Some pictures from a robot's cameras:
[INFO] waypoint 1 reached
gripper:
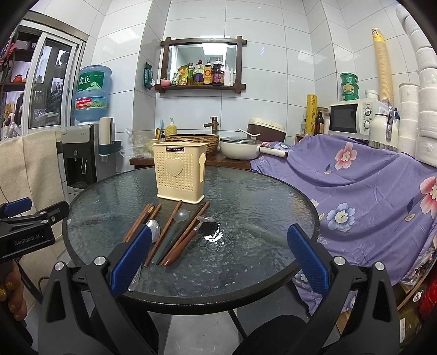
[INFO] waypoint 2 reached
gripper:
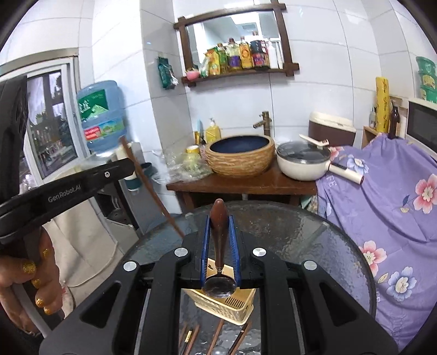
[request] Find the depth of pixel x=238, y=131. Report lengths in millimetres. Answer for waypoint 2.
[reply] 1130 millimeters
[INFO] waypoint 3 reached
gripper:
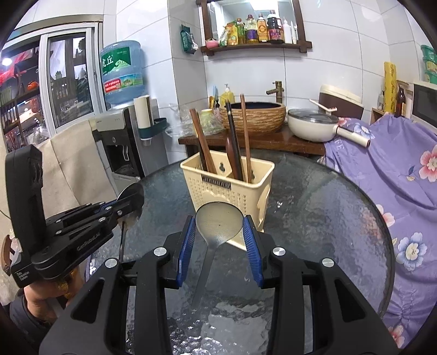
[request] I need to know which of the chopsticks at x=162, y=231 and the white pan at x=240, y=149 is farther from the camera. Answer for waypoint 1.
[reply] the white pan
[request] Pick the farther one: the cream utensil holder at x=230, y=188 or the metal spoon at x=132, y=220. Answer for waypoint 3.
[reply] the cream utensil holder
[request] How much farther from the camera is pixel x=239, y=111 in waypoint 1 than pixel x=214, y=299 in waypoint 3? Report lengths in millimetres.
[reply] 1141 millimeters
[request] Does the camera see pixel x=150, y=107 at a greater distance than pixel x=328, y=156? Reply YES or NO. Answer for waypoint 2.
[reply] YES
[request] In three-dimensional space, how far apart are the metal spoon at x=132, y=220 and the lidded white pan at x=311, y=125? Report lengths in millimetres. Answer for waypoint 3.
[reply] 762 millimeters
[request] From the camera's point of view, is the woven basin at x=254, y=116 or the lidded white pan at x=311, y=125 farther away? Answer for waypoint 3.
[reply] the woven basin
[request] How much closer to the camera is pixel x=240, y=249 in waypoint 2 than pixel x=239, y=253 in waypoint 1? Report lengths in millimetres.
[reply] 183 millimeters
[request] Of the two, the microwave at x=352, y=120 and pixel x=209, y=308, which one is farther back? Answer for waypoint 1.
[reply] the microwave at x=352, y=120
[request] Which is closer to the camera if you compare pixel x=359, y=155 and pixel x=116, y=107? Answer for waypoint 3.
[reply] pixel x=359, y=155
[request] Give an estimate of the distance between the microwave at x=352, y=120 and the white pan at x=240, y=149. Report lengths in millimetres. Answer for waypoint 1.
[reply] 748 millimeters
